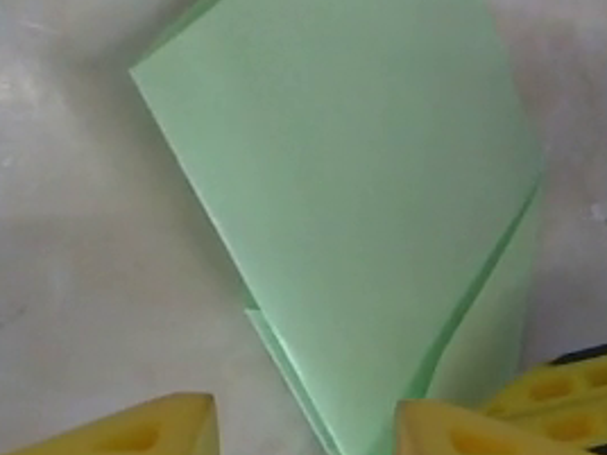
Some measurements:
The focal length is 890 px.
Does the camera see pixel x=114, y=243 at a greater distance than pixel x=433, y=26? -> No
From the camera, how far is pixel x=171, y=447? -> 81 millimeters
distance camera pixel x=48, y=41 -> 147 millimeters
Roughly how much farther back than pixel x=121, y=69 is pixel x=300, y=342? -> 29 millimeters
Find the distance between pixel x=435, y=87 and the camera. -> 205 millimeters
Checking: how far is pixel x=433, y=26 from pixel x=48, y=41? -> 92 millimeters
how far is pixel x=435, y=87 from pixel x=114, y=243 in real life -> 85 millimeters
